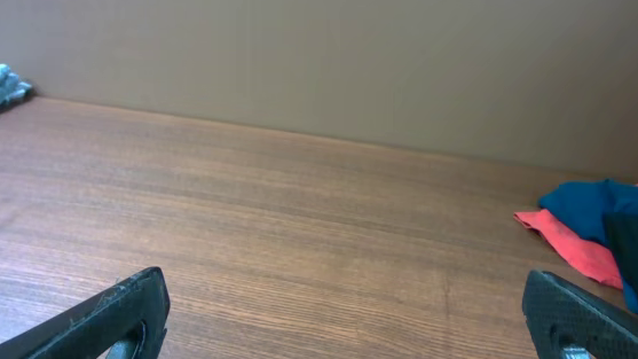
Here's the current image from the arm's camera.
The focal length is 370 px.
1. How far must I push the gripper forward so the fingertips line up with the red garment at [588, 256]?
Approximately 256 millimetres.
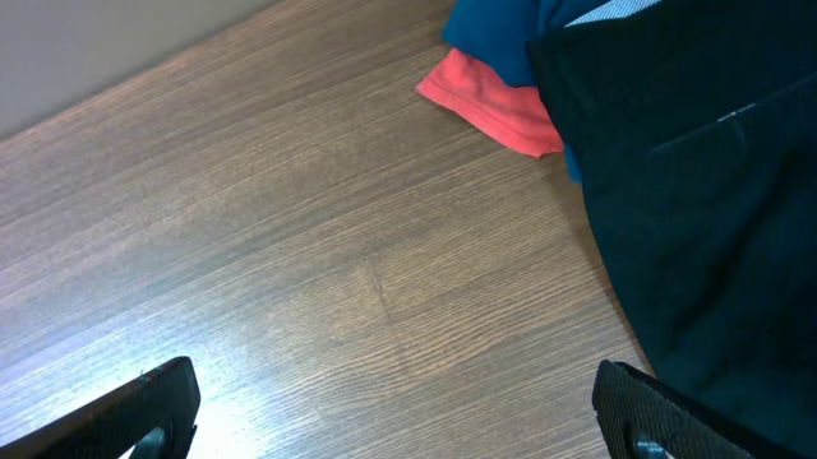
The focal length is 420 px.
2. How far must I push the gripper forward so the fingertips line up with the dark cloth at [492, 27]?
Approximately 309 millimetres.
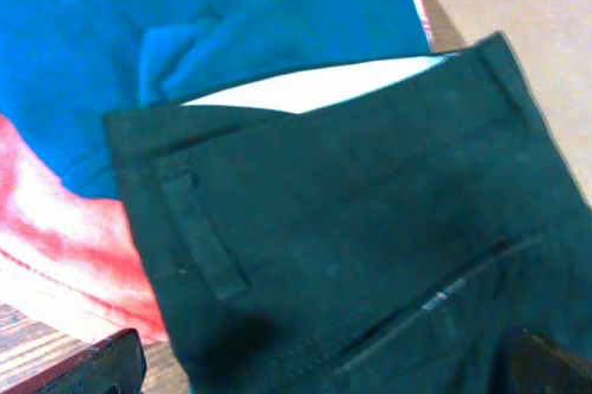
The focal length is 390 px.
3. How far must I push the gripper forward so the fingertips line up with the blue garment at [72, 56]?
Approximately 85 millimetres.
